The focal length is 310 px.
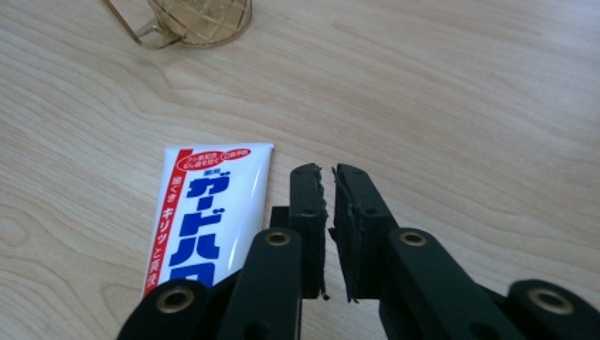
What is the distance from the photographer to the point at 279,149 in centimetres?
18.1

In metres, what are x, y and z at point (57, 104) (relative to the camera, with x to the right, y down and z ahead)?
(-0.160, -0.043, 0.202)

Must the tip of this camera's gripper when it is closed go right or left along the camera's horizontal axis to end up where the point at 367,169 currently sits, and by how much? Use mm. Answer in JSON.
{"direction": "right", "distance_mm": 29}

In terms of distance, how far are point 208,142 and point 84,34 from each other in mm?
147

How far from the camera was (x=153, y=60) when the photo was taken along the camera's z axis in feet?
0.720

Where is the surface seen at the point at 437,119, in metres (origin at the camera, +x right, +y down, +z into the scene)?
(0.085, -0.031, 0.188)

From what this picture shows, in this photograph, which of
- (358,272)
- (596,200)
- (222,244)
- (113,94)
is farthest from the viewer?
(113,94)

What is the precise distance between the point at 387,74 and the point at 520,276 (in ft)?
0.455

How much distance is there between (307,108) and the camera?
19.5 cm

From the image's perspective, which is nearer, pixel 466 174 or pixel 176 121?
pixel 466 174

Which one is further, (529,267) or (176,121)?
(176,121)

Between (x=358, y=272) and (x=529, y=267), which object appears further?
(x=529, y=267)

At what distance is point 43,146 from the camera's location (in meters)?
0.187

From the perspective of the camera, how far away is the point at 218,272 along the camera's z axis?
0.403ft

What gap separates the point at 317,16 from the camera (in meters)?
0.238

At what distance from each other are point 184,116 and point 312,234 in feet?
0.487

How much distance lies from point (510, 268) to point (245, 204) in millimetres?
130

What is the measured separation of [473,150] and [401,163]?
0.044 metres

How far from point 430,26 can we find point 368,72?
0.071m

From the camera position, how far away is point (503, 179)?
16.9 cm

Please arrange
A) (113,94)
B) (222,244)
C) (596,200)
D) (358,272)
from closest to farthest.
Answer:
(358,272), (222,244), (596,200), (113,94)

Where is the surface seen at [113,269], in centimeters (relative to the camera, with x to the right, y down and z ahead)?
(-9.2, 5.0, 15.1)

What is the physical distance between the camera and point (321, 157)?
17.8 centimetres

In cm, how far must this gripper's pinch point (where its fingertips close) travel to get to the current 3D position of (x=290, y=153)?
7.0

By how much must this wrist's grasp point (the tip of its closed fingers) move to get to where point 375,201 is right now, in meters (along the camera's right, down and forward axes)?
(0.011, 0.002, -0.032)

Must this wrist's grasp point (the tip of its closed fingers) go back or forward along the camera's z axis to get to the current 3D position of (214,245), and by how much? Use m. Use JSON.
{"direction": "forward", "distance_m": 0.018}

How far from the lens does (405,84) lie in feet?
0.665
